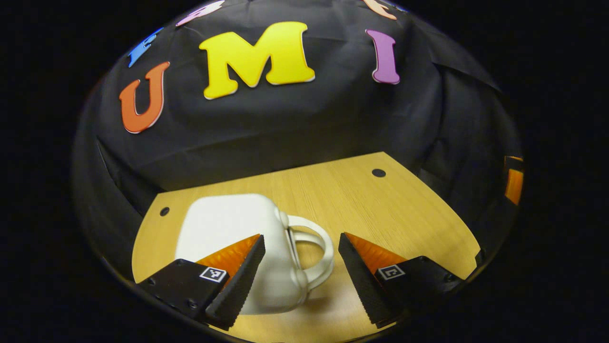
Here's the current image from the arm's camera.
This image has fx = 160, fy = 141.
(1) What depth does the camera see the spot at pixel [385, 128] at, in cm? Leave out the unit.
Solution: 54.5
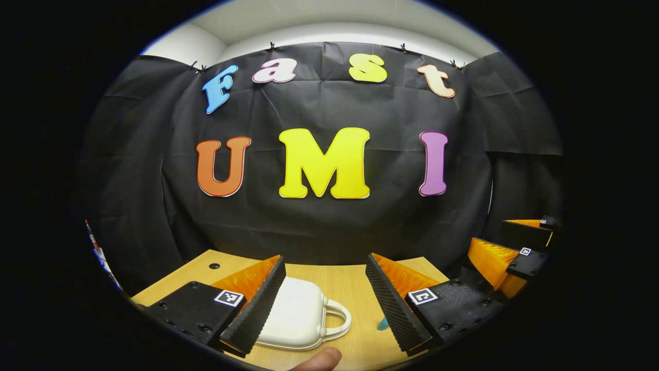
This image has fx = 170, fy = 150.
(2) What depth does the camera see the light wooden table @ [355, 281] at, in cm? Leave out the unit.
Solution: 49.3
